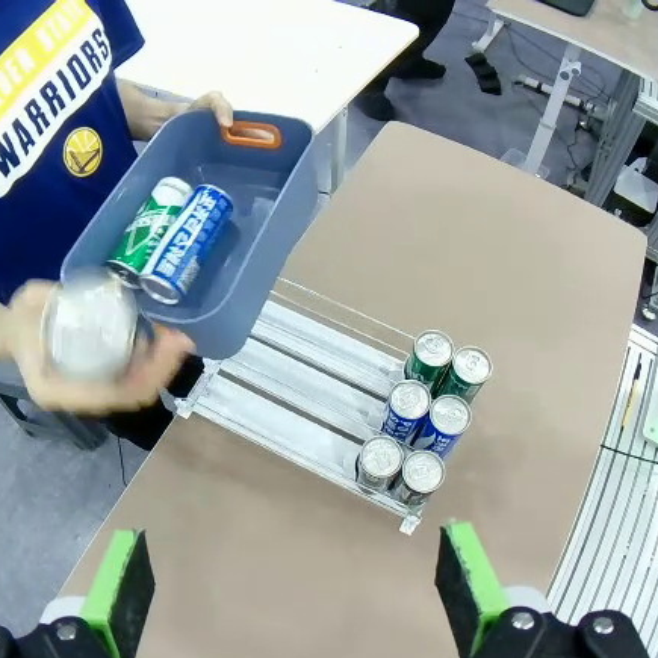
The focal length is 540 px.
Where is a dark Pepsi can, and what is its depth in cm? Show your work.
Location: (409, 400)
Edge pixels: (387, 400), (423, 418)
Span in the image = sqrt((423 - 387)**2 + (418 - 400)**2) = 40 px
Real span ~ 4.7 cm
Distance = focal length * real span / span in the image = 540 * 4.7 / 40 = 63.5 cm
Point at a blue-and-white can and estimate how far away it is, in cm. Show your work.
Location: (183, 248)
Edge pixels: (154, 299), (221, 189)
Span in the image = sqrt((221 - 154)**2 + (299 - 189)**2) = 129 px
Real span ~ 14.3 cm
Distance = focal length * real span / span in the image = 540 * 14.3 / 129 = 59.9 cm
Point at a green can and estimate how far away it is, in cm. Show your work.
Location: (433, 348)
Edge pixels: (412, 350), (448, 365)
Span in the image = sqrt((448 - 412)**2 + (365 - 350)**2) = 39 px
Real span ~ 5.0 cm
Distance = focal length * real span / span in the image = 540 * 5.0 / 39 = 69.2 cm
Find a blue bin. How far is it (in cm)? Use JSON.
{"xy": [268, 177], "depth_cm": 64.8}
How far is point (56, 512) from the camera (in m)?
1.607
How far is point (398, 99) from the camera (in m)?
2.436
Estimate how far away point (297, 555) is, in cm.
70.3
